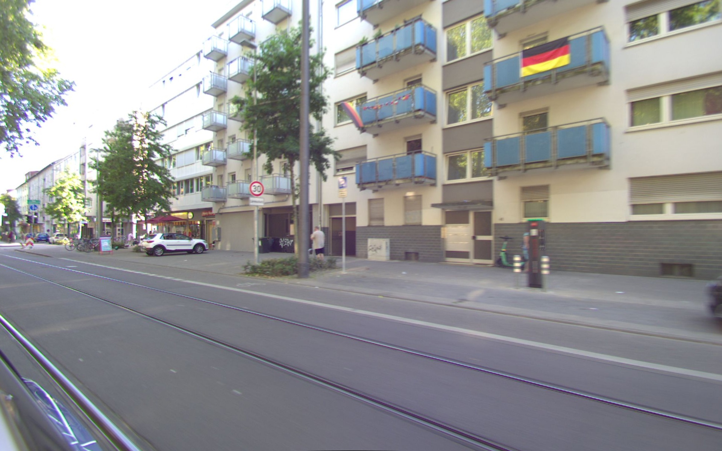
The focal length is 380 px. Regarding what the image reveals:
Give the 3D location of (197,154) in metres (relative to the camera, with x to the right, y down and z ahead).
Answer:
(-13.96, -6.00, 33.20)

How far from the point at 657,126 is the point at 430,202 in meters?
8.17

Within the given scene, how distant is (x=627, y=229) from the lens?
11.9 m

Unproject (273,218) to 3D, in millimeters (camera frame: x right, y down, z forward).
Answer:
(-5886, -377, 26878)

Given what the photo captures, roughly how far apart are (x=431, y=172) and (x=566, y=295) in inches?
338

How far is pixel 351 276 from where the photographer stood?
13.1 metres

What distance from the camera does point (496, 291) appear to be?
31.8ft

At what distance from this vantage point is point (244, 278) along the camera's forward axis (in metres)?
13.4

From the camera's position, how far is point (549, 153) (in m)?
12.3

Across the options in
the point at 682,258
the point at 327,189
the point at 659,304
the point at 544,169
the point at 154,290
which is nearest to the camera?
the point at 659,304

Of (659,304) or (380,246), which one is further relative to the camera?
(380,246)

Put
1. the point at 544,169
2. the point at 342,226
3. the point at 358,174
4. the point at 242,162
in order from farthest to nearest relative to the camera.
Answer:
the point at 242,162 > the point at 342,226 > the point at 358,174 > the point at 544,169

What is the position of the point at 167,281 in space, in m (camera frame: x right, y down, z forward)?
(-6.15, 1.81, 12.31)

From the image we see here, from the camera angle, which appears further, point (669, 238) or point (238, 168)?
point (238, 168)

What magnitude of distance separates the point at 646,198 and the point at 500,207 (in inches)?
179

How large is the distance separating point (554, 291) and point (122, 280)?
12.8 meters

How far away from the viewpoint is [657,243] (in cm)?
1143

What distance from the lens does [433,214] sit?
1672 centimetres

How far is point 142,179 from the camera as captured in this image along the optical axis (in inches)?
1125

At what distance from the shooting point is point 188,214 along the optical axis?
117 feet

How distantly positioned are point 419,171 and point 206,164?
19361 mm

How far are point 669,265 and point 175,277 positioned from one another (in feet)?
52.4

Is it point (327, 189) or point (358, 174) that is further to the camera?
point (327, 189)
